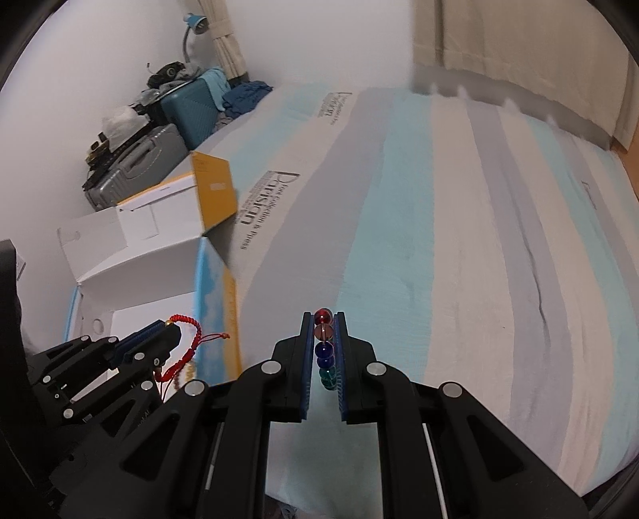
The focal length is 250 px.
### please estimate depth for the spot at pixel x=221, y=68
The spot at pixel x=221, y=68 sits about 84.0 cm away.

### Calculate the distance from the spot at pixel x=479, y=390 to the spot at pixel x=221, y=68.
Roughly 144.2 cm.

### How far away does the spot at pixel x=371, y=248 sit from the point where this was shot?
42.0 cm or so.

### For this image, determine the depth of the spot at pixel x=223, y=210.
The spot at pixel x=223, y=210 sits about 41.7 cm away.

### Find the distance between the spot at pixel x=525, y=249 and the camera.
I'd estimate 37.4 cm.

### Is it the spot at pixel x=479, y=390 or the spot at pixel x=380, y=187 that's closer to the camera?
The spot at pixel x=479, y=390, I think.

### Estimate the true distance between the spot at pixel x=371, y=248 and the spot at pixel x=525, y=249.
About 32.4 cm apart.

